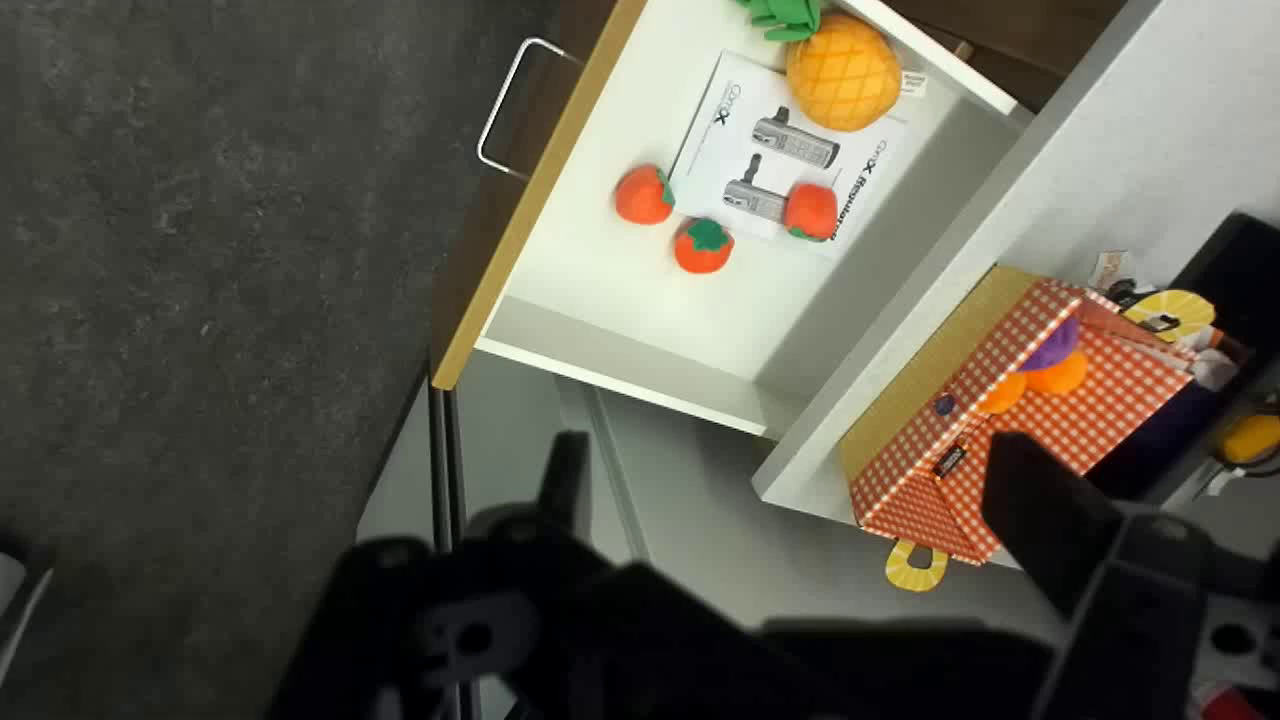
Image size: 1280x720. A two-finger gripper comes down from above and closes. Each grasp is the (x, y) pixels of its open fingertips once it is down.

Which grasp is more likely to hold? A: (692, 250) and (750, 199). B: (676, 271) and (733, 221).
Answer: B

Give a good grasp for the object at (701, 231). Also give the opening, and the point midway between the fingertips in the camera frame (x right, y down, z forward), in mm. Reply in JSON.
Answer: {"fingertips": [[667, 262], [733, 220]], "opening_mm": 75, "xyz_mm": [55, -115, 705]}

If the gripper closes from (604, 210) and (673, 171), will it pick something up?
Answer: Yes

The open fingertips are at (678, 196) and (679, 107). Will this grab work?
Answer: No

